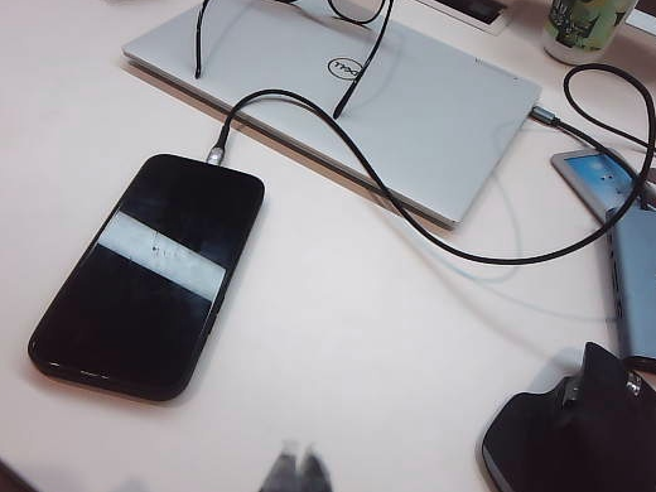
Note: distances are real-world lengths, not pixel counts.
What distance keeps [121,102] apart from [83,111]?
0.090 feet

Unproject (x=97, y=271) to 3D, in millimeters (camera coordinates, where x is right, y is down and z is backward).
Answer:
(-127, 14, -323)

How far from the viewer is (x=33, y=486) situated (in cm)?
26.1

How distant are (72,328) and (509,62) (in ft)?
1.499

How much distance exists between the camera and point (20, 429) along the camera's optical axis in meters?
0.275

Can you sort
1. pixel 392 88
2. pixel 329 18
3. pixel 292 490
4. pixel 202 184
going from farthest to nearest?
1. pixel 329 18
2. pixel 392 88
3. pixel 202 184
4. pixel 292 490

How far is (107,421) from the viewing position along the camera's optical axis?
0.927 ft

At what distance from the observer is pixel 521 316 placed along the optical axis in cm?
35.8

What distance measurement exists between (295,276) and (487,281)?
12.6 centimetres

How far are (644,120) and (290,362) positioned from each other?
16.47 inches

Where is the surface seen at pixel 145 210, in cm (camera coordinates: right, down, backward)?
(-11.1, -2.2, -35.6)

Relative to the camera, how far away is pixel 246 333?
0.323 m

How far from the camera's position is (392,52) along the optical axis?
0.508 metres

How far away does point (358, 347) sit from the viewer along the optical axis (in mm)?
328

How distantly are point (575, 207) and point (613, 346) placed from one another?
0.396ft

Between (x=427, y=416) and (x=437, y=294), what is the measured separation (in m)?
0.083

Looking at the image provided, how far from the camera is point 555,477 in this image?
0.264 m

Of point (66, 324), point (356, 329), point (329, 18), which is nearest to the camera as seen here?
point (66, 324)

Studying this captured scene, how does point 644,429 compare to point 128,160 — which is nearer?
point 644,429

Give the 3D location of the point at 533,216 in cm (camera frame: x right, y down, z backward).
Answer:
(15.1, -2.2, -41.9)

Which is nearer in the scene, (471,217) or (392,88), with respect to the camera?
(471,217)

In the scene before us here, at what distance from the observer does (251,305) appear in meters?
0.336
